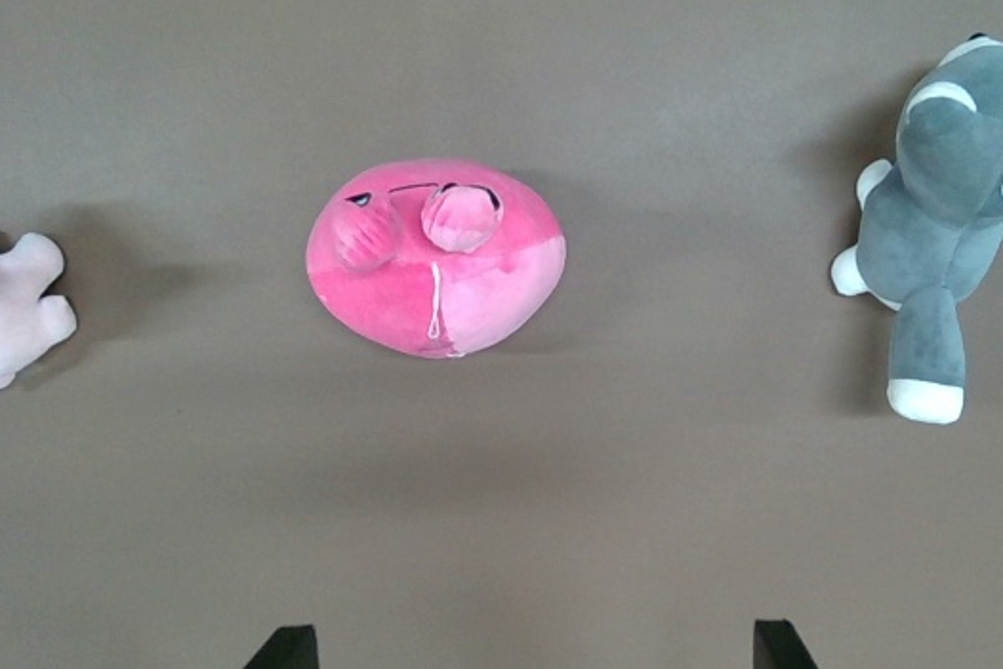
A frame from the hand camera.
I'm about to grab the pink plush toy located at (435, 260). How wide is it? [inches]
7.4 inches.
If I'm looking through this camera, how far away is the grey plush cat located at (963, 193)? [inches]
19.2 inches.
